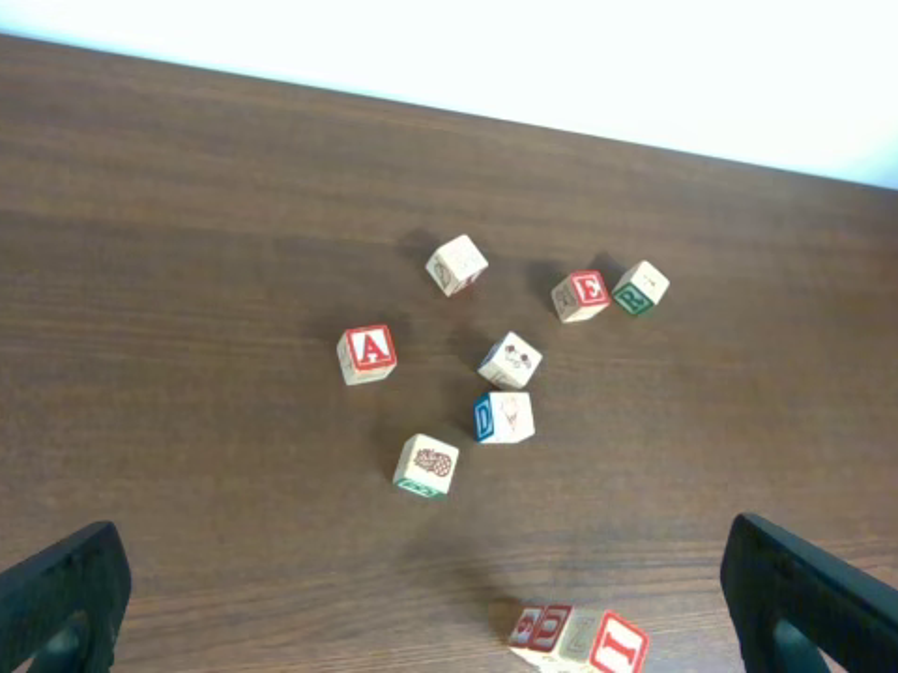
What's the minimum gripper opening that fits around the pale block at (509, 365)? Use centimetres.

~3.5 centimeters

